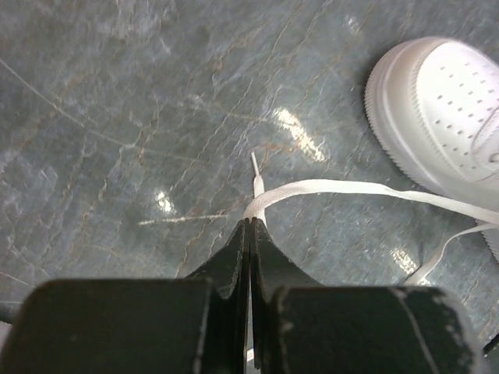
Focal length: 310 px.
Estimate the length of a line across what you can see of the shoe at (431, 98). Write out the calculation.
True span ≈ 11.8 cm
Edges: (431, 37), (431, 191)
Apparent span = 191 - 37 = 154 px
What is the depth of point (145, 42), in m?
0.208
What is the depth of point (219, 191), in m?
0.235
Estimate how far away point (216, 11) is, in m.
0.213
